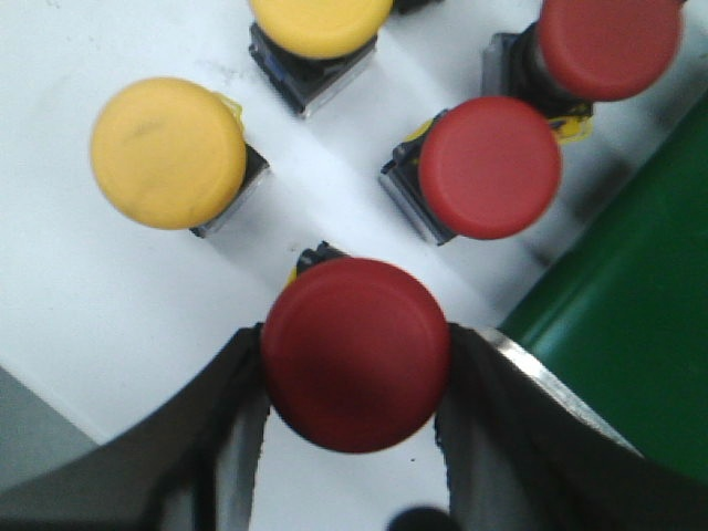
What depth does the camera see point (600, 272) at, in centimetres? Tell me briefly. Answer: Roughly 15.6 cm from the viewpoint.
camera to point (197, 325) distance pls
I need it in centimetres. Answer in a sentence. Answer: The depth is 21.4 cm.
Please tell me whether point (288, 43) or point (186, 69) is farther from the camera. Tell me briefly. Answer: Point (186, 69), I'd say.
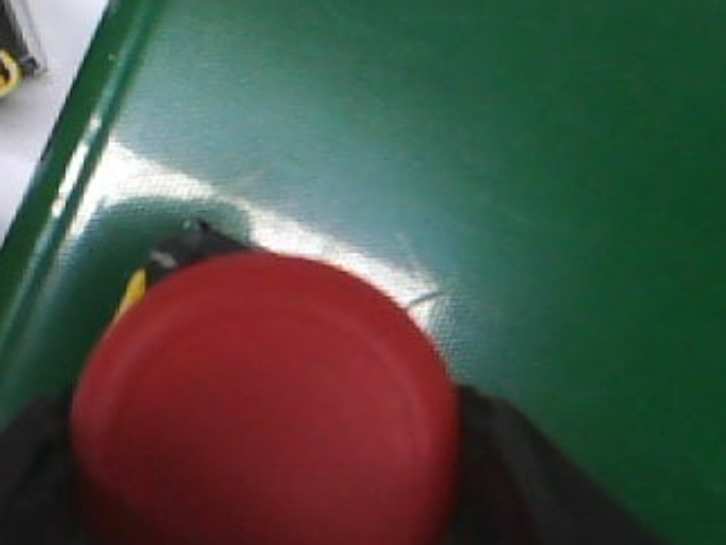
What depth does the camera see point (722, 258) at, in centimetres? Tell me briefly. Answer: Roughly 20.2 cm from the viewpoint.
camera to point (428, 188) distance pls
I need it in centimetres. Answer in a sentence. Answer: The depth is 19.3 cm.
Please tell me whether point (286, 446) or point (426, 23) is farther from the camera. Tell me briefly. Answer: Point (426, 23), I'd say.
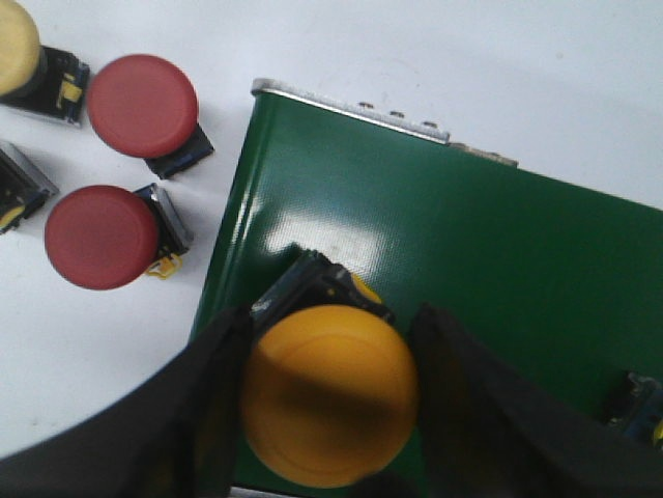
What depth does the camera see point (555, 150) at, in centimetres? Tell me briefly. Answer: Roughly 29.1 cm from the viewpoint.
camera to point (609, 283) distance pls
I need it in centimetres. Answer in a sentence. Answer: The depth is 22.1 cm.
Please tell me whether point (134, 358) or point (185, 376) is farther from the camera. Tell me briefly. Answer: Point (134, 358), I'd say.
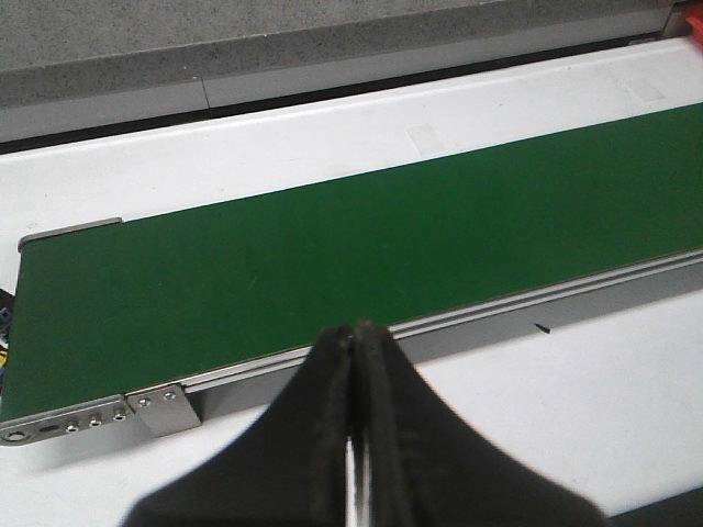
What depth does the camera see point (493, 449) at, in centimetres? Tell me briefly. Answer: Roughly 7.2 cm from the viewpoint.
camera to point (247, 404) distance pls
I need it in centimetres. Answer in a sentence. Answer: The depth is 41.0 cm.
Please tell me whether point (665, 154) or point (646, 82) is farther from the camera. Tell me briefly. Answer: Point (646, 82), I'd say.
